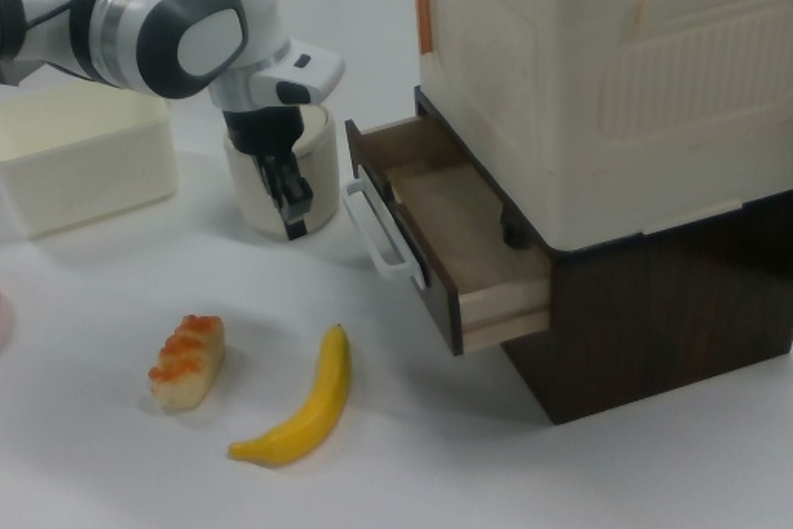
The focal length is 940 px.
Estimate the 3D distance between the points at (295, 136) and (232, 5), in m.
0.171
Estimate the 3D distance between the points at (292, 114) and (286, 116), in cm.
0.9
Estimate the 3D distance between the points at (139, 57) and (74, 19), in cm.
8.6
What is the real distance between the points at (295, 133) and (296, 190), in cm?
5.5
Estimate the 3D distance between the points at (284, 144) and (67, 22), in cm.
23.1
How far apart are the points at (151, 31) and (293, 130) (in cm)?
20.5
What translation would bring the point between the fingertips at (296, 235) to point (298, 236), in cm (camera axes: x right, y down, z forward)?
0.2, 0.1, -1.3
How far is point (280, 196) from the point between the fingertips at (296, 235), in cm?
6.9
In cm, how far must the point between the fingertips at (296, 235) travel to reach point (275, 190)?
7.9
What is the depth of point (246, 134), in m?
0.887
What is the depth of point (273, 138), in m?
0.887
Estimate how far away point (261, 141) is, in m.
0.888
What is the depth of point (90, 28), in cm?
77.6
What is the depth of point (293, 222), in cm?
97.3
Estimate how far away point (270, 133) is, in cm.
88.4
